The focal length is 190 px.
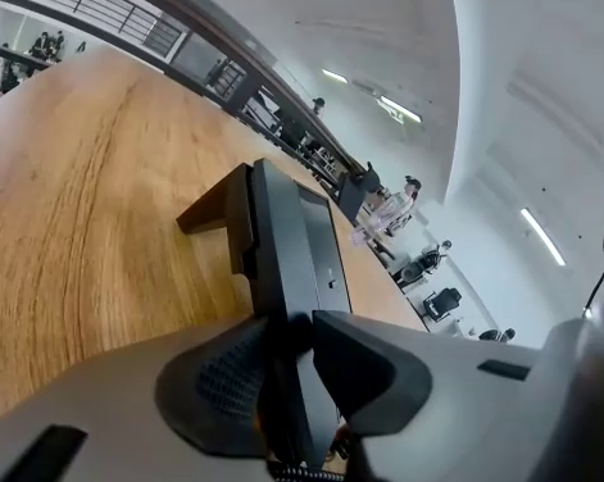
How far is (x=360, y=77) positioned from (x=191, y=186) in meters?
5.83

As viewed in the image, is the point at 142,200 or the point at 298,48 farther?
the point at 298,48

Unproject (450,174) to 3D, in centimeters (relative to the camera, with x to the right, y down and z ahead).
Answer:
(260.5, -107.9, 279.7)

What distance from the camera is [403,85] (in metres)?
3.11

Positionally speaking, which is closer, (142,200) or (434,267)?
(142,200)

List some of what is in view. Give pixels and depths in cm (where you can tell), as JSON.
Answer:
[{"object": "handset", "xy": [275, 274], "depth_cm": 9.7}, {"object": "table", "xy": [51, 222]}, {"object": "coiled cord", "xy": [309, 477]}]

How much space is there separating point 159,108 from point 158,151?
5.73 inches

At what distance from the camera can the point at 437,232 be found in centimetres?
402.0

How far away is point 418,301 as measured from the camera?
4135mm

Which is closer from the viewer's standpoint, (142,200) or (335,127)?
(142,200)

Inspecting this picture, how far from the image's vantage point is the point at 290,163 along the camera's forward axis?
76.2 cm

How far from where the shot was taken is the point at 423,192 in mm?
4207

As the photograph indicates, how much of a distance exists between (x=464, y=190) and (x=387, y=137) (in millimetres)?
2357

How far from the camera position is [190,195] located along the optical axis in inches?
7.29

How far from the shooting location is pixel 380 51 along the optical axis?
2.75 m

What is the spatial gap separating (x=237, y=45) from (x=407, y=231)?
4856 millimetres

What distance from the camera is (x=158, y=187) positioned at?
0.505 feet

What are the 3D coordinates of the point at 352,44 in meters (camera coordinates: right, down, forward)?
(1.219, -4.425, 3.052)
